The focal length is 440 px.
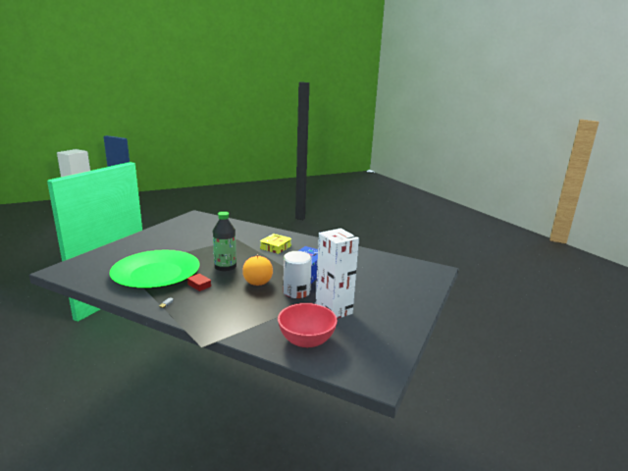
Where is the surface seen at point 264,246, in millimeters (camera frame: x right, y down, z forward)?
(-165, 38, 1468)

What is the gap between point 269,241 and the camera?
146.7 cm

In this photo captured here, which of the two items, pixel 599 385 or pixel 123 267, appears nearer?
pixel 123 267

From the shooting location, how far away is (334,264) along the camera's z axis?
1.033m

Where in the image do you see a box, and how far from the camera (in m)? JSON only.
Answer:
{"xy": [337, 271], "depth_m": 1.041}

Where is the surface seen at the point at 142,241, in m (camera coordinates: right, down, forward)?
(-0.582, 0.022, 1.500)

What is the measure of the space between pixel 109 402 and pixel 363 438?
995 millimetres

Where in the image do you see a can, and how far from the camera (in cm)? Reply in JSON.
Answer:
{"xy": [296, 275], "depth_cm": 114.7}

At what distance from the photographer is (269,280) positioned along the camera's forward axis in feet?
4.059

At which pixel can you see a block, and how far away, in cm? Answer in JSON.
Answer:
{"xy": [199, 282], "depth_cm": 120.3}

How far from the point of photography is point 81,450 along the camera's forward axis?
4.977ft

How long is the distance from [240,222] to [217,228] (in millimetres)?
440

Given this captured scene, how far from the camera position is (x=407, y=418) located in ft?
5.626

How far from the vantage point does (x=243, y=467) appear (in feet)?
4.855

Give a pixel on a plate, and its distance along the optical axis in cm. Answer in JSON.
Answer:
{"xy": [154, 268], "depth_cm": 130.7}

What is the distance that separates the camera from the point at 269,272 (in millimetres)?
1216

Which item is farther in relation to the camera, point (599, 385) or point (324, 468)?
point (599, 385)

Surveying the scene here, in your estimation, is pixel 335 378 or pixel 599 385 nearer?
pixel 335 378

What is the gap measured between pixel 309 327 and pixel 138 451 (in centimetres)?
93.0

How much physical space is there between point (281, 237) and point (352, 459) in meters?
0.806

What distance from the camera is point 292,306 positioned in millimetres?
1037
